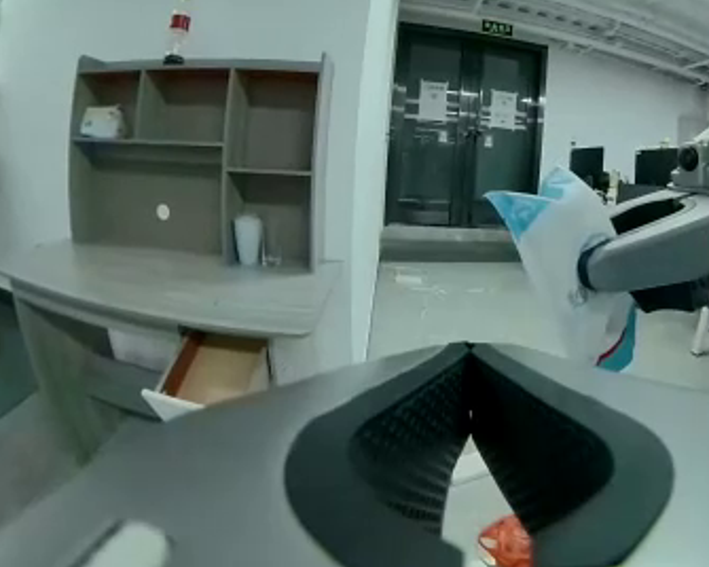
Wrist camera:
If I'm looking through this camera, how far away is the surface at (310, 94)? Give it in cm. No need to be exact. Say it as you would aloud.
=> Eighty-nine centimetres.
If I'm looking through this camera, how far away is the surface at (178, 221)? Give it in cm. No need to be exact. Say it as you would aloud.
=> One hundred nine centimetres.
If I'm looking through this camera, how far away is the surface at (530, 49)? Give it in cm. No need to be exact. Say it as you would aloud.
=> Two hundred seventy centimetres.
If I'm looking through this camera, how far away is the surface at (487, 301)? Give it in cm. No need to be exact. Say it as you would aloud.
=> Two hundred thirty-seven centimetres.
